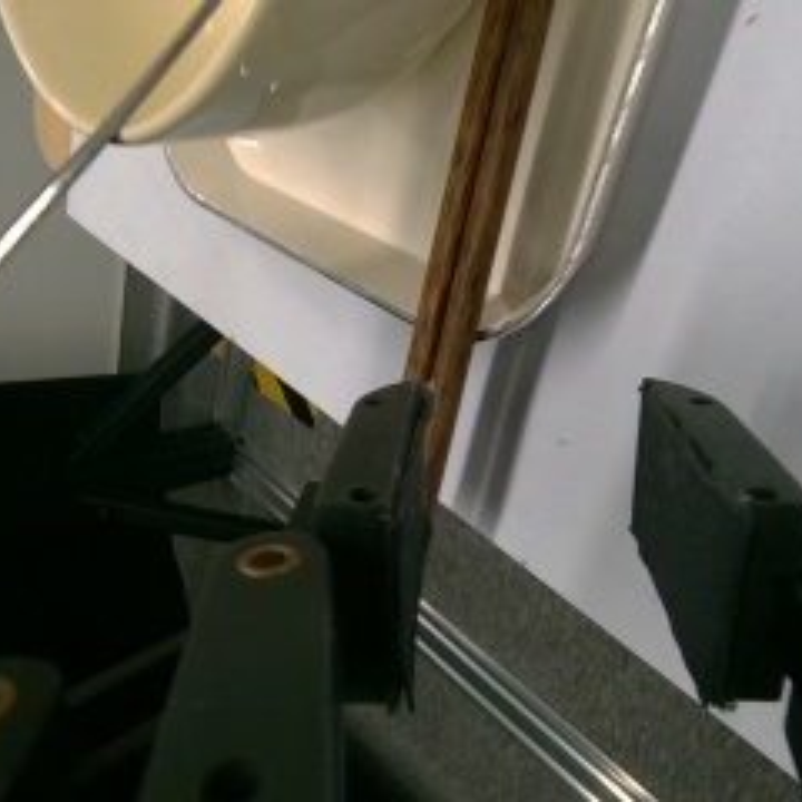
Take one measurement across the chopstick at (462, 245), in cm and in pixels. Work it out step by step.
True size: about 1.2 cm
Opposite edges: (434, 239), (493, 252)
Size in the image = sqrt((493 - 434)^2 + (252 - 239)^2) = 60 px
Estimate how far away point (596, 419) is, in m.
0.156
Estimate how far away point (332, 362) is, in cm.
20.9
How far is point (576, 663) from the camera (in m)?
0.942
